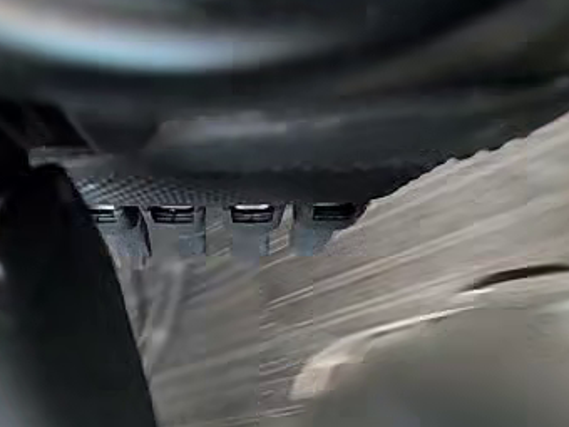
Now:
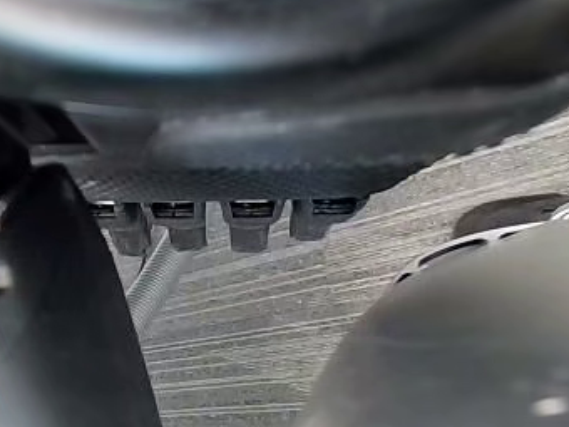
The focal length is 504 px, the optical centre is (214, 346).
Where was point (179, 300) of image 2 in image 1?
[166, 395]
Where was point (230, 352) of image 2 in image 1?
out of view
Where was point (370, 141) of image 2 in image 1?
on the gripper
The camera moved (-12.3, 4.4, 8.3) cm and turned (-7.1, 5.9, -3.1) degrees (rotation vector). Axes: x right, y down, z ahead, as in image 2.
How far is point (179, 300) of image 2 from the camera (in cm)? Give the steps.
Same point in image 1: (166, 395)
Lens distortion: small
With the camera's turn undone = (166, 395) rotated by (7.1, -5.9, 3.1) degrees = (112, 329)
Shift in x = 112 - 179 = -67 px
Pixels from centre = 112 - 214 = -102 px
Depth = (focal length * move right - pixels from centre * move ahead) / shift = (504 * (-12.3) - (-102) * 8.3) / (-67) = (-6199.2 - (-846.6)) / (-67) = -5352.6 / (-67) = 79.9 cm
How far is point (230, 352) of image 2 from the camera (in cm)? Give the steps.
Same point in image 1: out of view, so can't triangulate
Estimated depth ≈ 77.4 cm
